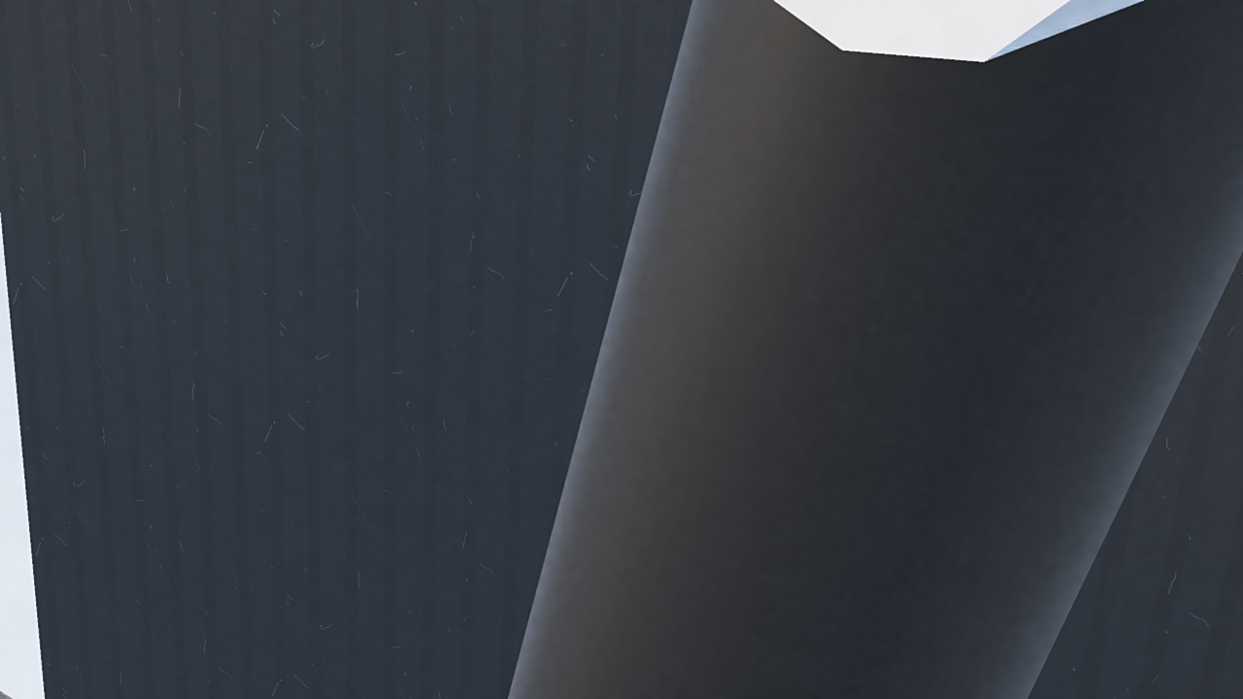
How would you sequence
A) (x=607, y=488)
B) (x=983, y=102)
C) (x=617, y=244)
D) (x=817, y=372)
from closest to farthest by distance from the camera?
(x=983, y=102) < (x=817, y=372) < (x=607, y=488) < (x=617, y=244)

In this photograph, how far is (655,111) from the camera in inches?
43.65

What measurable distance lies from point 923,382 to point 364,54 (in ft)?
2.72

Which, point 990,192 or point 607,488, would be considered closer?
point 990,192

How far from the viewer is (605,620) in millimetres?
447

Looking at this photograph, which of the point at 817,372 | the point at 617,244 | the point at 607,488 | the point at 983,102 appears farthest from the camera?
the point at 617,244

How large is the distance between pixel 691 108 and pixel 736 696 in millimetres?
93

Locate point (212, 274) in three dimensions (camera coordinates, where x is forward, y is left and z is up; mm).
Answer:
(1320, 177, 32)

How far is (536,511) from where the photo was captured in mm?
1262

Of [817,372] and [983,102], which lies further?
[817,372]

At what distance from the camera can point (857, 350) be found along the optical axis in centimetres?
37.9

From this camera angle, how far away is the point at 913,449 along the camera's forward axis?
390 mm

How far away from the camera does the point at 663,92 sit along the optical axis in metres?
1.10

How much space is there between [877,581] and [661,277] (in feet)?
0.17

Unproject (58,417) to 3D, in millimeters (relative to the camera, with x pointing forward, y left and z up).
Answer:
(1449, 266, -32)

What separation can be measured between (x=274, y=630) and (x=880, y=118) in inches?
43.18

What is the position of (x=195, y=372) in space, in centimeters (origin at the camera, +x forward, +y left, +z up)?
(136.2, 19.0, -1.0)

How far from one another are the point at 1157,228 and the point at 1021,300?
1.8cm

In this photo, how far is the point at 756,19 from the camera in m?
0.36

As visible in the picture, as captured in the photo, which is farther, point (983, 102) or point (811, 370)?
point (811, 370)

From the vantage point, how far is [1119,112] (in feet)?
1.13

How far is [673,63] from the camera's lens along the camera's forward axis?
109.2 cm

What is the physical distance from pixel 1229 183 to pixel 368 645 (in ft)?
3.43
